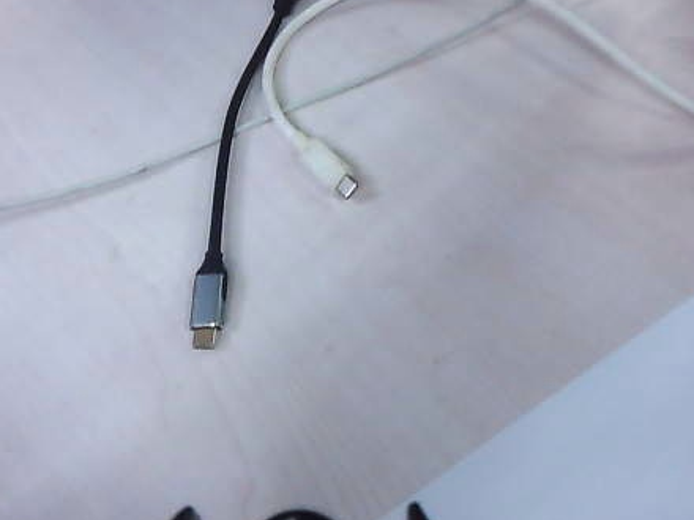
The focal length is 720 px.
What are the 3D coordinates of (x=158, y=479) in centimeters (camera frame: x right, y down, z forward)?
(-6.0, 7.0, 23.6)

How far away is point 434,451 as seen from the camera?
0.764 ft

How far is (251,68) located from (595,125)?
15.3 cm

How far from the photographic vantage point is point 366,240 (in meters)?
0.28

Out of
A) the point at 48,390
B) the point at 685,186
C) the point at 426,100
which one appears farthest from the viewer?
the point at 426,100

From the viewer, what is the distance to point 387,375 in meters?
0.25

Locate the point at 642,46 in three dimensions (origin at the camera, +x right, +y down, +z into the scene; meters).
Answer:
(0.134, -0.097, 0.319)

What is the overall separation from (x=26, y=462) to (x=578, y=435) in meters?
0.18

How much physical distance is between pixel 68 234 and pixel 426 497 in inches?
6.71

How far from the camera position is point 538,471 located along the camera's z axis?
22.7 cm

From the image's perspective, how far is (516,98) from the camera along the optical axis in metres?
0.31

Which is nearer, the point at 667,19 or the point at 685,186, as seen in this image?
the point at 685,186

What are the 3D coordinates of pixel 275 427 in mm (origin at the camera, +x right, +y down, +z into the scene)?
(-24, 56, 241)

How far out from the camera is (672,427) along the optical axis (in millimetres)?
231

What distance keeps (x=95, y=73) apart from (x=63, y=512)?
0.20 metres

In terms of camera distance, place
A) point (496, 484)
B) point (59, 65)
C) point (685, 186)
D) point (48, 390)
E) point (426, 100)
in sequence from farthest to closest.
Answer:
point (59, 65)
point (426, 100)
point (685, 186)
point (48, 390)
point (496, 484)

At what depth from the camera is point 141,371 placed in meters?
0.26

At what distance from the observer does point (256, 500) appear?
230 mm

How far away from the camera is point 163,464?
0.782ft

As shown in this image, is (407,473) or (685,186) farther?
(685,186)

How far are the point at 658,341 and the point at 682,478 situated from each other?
0.152ft

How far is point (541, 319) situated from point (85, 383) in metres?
0.16

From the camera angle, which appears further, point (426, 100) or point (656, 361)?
point (426, 100)
